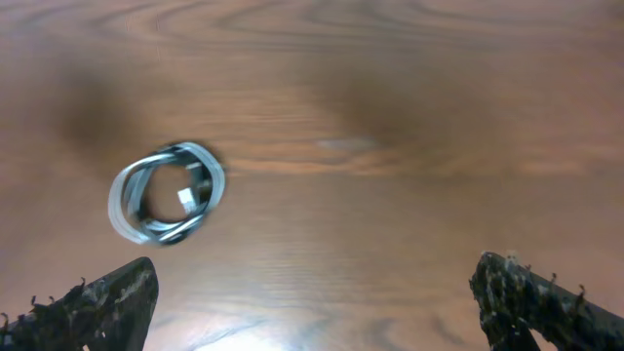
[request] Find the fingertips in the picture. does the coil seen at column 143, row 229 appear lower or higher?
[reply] Higher.
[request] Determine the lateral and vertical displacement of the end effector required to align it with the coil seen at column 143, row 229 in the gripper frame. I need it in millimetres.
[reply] Left by 215 millimetres and down by 162 millimetres.
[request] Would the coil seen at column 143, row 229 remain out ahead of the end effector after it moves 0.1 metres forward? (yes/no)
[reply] Yes.
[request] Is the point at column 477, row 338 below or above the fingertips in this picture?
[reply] Below.
